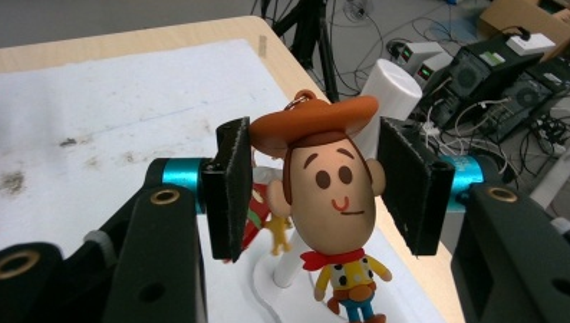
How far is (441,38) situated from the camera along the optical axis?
2.068m

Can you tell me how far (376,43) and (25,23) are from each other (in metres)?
1.800

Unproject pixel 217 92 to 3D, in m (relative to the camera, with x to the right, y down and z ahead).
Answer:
(-0.097, -0.100, 0.452)

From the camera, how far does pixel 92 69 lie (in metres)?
0.436

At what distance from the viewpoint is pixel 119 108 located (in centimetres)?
40.4

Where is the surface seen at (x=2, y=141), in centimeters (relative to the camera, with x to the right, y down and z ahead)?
(-31.4, -2.2, 34.9)

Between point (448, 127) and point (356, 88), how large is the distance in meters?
0.481

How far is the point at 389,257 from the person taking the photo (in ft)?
1.128

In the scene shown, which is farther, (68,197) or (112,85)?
(112,85)

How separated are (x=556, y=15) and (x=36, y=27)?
9.179 feet

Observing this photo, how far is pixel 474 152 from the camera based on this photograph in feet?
4.595

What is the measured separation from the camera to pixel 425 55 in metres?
1.587

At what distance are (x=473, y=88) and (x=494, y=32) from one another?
1.154 metres

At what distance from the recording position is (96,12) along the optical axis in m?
1.541

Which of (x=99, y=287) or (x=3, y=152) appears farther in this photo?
(x=3, y=152)

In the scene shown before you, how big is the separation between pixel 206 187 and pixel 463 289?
68mm

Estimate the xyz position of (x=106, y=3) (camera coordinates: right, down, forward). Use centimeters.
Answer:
(-91.1, -80.9, 159.6)

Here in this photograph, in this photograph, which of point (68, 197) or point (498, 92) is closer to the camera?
point (68, 197)

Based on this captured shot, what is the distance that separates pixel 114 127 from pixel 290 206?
1.172ft

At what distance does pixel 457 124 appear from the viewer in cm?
146.1

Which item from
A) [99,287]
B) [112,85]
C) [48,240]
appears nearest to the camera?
[99,287]

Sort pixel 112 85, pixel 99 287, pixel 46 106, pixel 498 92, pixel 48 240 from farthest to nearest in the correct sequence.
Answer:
pixel 498 92 → pixel 112 85 → pixel 46 106 → pixel 48 240 → pixel 99 287

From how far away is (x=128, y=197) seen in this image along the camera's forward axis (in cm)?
33.6
